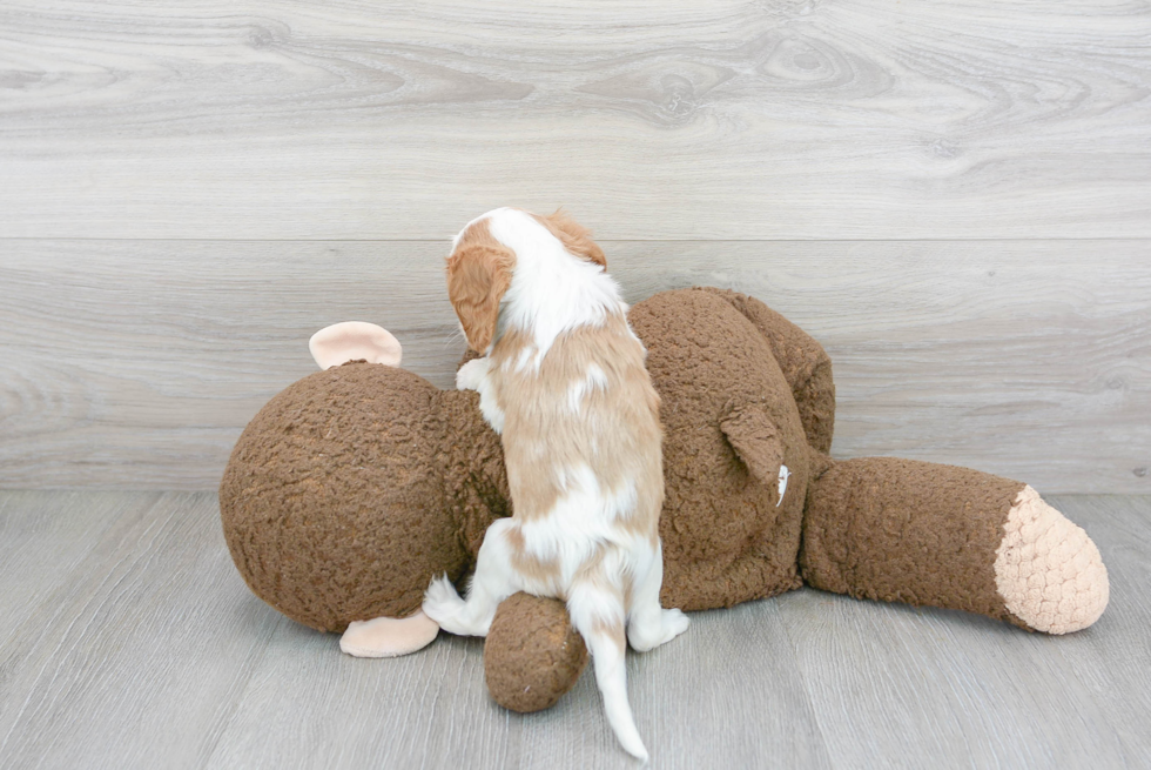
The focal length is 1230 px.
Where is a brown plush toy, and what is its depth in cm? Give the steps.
Location: (720, 521)
Edges: (220, 493), (1094, 549)
Apparent size = √((1094 − 220)² + (549 − 493)²) = 876 px
True size ≈ 64.0 cm
Depth = focal length × true size ÷ apparent size = 1230 × 64.0 ÷ 876 = 89.9 cm
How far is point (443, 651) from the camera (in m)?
0.894
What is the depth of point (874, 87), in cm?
100.4
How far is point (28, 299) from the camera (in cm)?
108.1
